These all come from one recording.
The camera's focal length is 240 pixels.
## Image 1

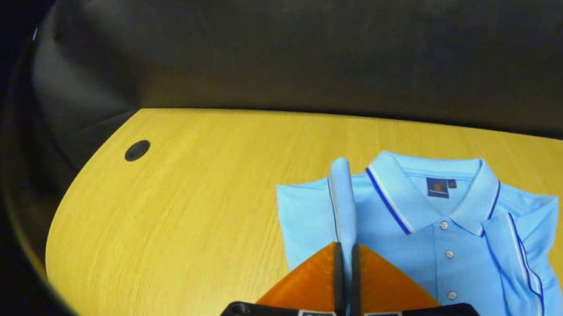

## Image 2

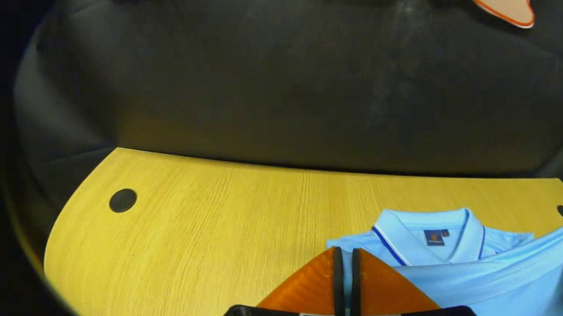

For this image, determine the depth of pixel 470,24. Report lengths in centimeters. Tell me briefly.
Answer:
17.3 centimetres, roughly.
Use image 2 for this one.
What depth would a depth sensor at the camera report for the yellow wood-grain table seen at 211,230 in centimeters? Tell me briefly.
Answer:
27.7 centimetres or so.
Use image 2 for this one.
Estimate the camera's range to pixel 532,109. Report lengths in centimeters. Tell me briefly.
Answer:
Depth: 21.3 centimetres.
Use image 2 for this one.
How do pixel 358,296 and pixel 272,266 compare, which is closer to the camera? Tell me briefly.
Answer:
Closer: pixel 358,296
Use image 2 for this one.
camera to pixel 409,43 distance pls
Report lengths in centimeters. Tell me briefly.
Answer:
The camera is 21.3 centimetres from pixel 409,43.
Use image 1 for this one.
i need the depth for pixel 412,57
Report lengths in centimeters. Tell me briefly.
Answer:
I'd estimate 23.5 centimetres.
